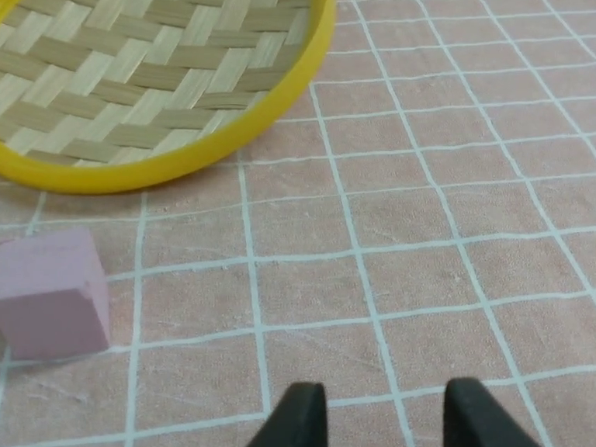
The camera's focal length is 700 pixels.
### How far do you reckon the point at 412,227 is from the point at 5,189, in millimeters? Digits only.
203

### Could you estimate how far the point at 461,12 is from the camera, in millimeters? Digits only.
521

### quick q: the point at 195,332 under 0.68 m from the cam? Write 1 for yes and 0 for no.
1

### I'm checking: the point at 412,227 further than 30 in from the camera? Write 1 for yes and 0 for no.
0

